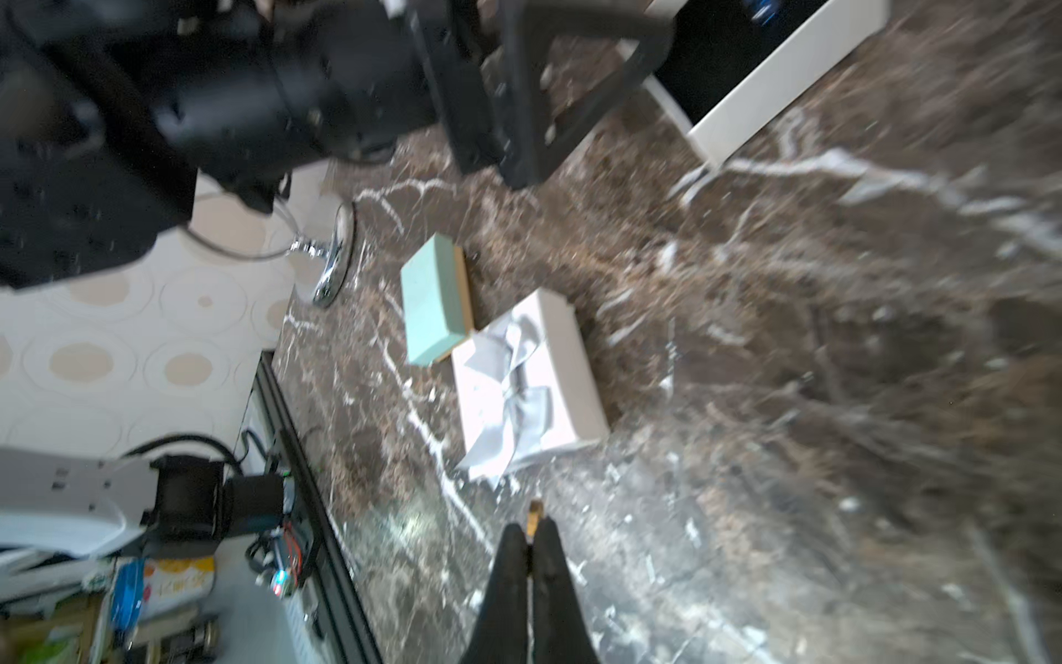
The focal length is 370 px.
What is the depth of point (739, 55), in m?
0.154
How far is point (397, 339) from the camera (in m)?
0.353
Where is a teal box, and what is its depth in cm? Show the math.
Position in the image: (433, 273)
Edges: (430, 238), (441, 357)
Apparent span = √((441 − 430)² + (357 − 238)²) = 120 px
Actual span ≈ 8.5 cm
Depth = focal length × actual span ÷ apparent span = 370 × 8.5 ÷ 120 = 26.2 cm
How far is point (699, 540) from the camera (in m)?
0.157
